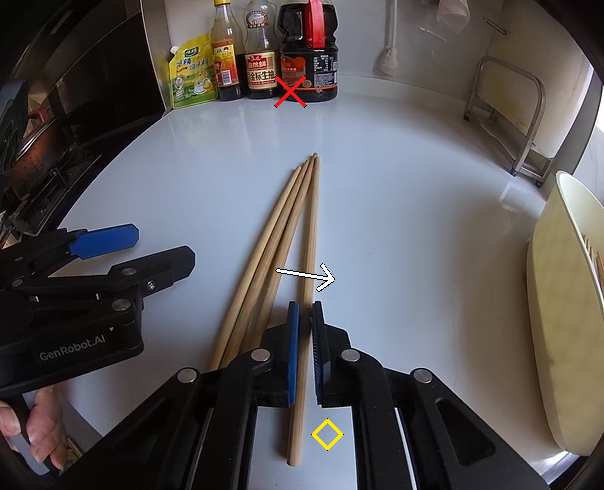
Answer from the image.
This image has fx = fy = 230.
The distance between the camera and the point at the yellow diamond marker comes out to 93 mm.
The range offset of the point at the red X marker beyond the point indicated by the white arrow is 184 mm.
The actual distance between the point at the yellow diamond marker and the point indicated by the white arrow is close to 93 mm.
